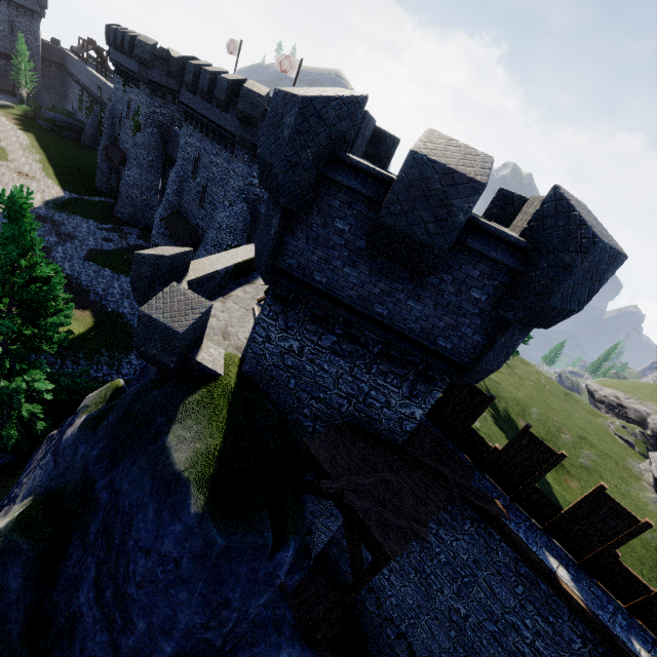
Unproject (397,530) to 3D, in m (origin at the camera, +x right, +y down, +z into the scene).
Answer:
(1.44, 4.19, 6.82)

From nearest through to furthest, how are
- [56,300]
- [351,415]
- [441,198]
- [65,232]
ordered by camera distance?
[441,198], [351,415], [56,300], [65,232]

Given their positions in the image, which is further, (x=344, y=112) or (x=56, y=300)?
(x=56, y=300)

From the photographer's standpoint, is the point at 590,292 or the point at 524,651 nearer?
the point at 590,292

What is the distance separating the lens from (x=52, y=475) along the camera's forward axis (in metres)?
9.86

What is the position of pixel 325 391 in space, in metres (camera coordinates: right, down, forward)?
(-0.07, 1.70, 8.84)

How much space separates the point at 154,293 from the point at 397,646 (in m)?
14.4

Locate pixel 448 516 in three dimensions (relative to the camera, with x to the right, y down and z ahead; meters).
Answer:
(3.42, 5.39, 9.40)

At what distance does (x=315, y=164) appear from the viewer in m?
6.14

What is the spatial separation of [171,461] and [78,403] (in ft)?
44.0

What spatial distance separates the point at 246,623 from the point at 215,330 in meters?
8.25

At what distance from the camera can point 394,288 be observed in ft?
22.2

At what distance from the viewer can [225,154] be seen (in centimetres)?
2306

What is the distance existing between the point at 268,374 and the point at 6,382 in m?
10.3

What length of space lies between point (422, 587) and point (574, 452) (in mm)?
43743

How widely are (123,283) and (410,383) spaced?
28.0 metres

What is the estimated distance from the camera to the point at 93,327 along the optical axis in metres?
22.3

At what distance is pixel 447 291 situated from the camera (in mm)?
6480

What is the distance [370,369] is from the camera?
819 cm

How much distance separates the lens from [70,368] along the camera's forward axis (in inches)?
717

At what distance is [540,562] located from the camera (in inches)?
306

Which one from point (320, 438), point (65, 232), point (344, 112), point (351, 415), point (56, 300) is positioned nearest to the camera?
point (344, 112)
